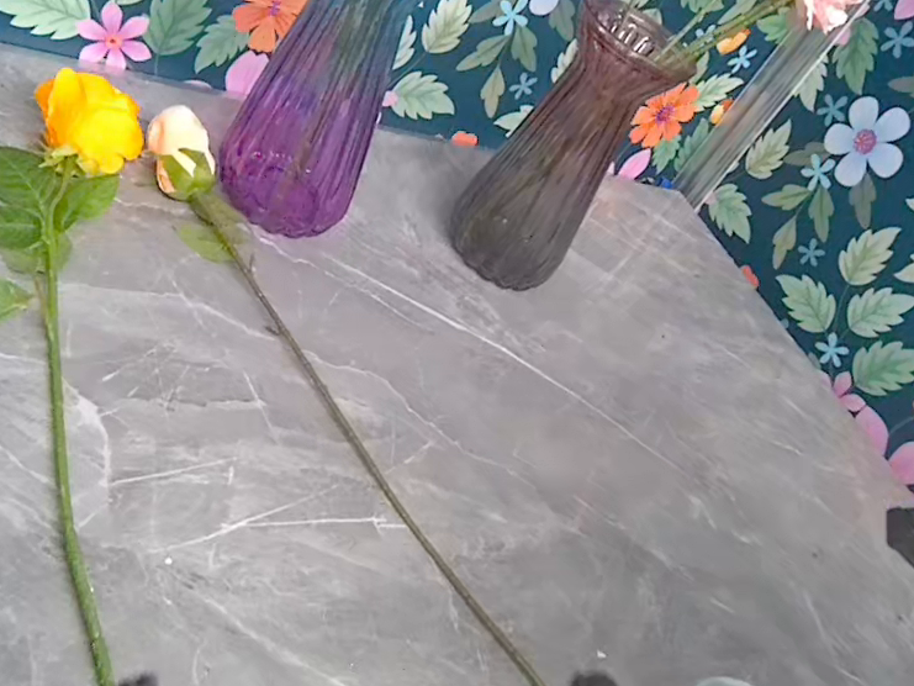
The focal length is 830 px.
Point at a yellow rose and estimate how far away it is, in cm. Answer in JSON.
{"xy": [93, 117], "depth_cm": 54.6}
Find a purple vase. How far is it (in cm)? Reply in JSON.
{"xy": [299, 133], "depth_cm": 57.4}
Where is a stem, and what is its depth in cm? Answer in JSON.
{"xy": [200, 205], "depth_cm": 59.3}
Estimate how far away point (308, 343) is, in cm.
55.2
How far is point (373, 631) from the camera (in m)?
0.428
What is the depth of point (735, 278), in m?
0.912
